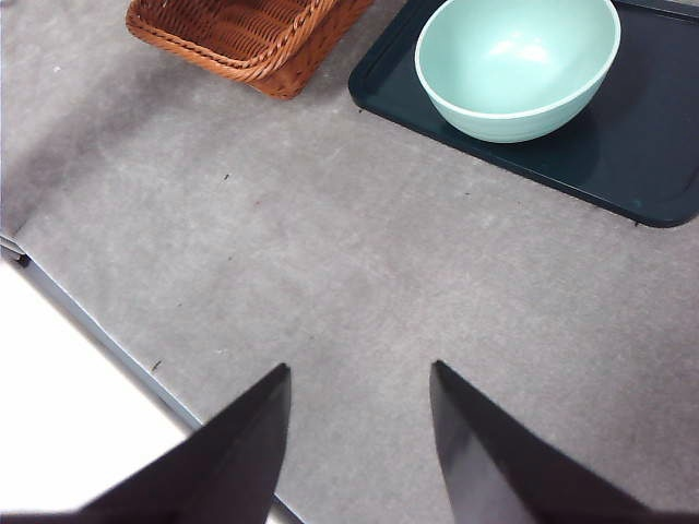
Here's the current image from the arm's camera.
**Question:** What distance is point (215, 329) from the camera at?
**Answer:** Roughly 35.1 cm.

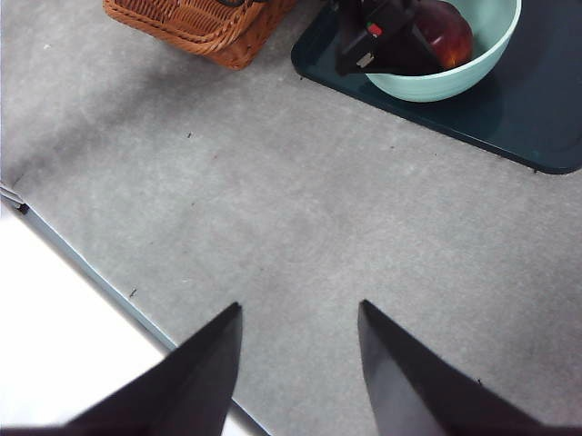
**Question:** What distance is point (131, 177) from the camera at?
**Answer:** Roughly 40.6 cm.

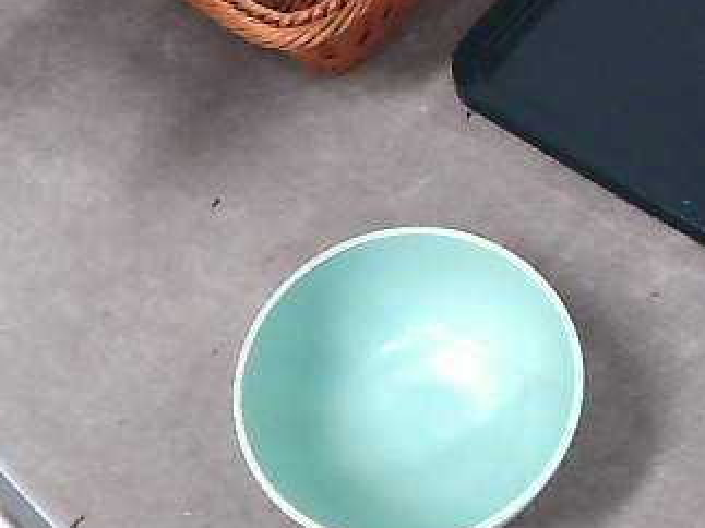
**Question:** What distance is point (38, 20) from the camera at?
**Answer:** Roughly 55.0 cm.

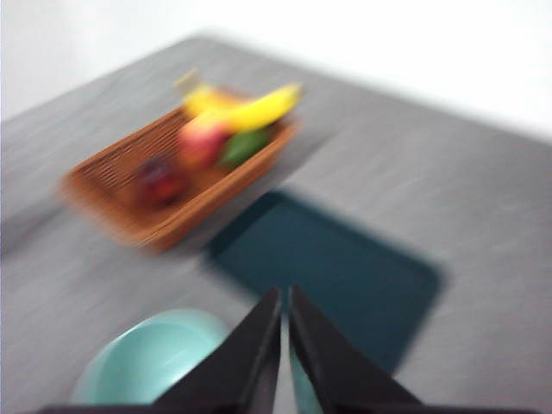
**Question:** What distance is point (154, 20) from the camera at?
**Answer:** Roughly 96.1 cm.

